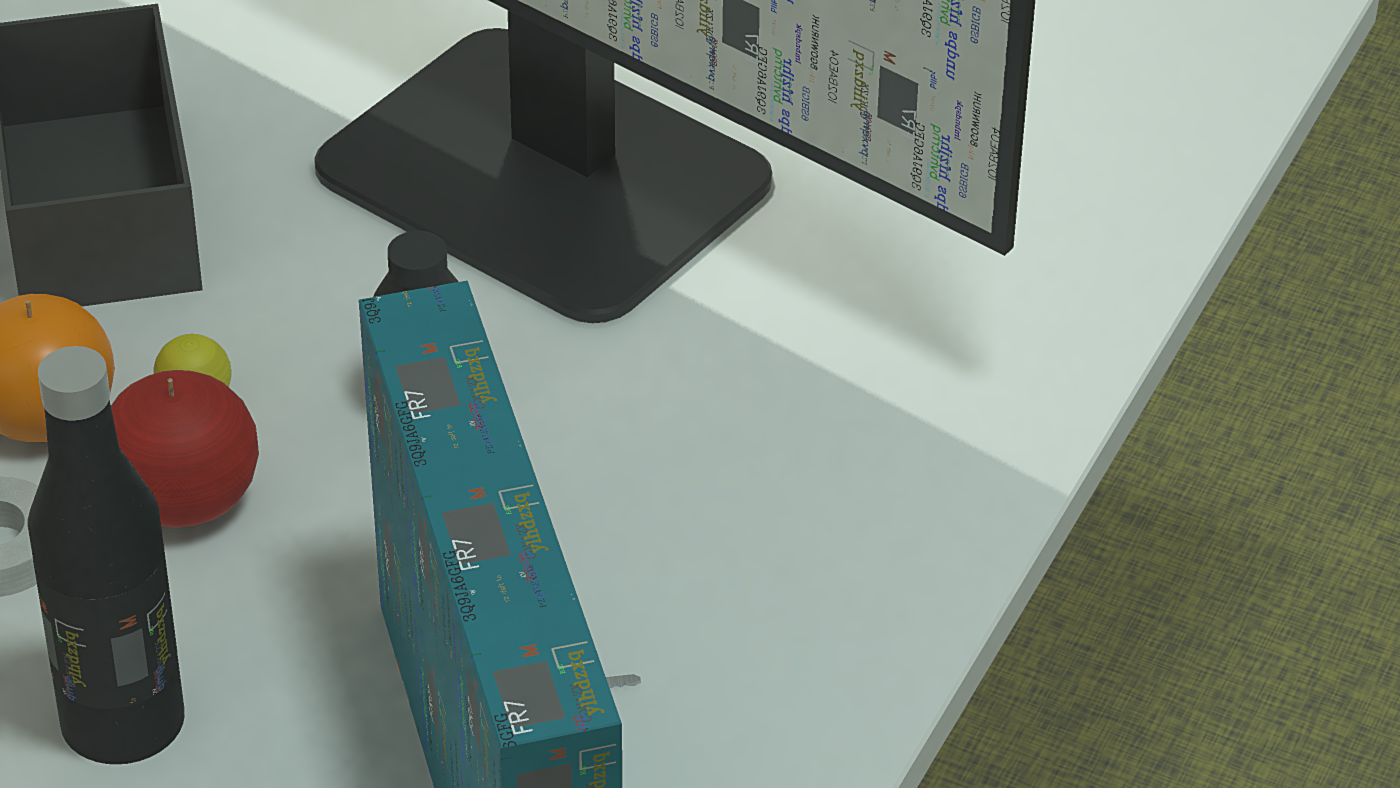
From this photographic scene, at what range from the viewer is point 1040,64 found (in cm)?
219.2

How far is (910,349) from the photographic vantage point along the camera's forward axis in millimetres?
2014

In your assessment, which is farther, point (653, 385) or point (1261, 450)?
point (1261, 450)

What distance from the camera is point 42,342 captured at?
6.267 ft

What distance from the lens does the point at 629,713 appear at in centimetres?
182.3

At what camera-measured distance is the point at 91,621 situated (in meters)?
1.728

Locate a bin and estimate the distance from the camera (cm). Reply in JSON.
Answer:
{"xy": [89, 142], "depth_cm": 212.8}

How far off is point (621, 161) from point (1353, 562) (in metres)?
1.122

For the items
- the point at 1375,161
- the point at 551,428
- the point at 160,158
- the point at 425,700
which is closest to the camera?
the point at 425,700

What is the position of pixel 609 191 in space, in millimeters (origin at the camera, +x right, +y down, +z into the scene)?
(-50, -113, 2091)

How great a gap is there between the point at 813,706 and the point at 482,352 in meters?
0.261

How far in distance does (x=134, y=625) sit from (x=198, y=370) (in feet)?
0.789

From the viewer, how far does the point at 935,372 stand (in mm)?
2001

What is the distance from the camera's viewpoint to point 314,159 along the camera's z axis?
2111 millimetres

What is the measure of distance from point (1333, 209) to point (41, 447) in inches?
66.16

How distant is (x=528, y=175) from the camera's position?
210.0 cm

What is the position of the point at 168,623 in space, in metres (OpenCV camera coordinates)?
(-0.249, 0.108, 1.764)

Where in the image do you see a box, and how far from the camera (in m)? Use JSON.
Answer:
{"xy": [475, 562], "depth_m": 1.608}

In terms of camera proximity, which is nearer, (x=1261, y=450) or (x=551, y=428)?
(x=551, y=428)
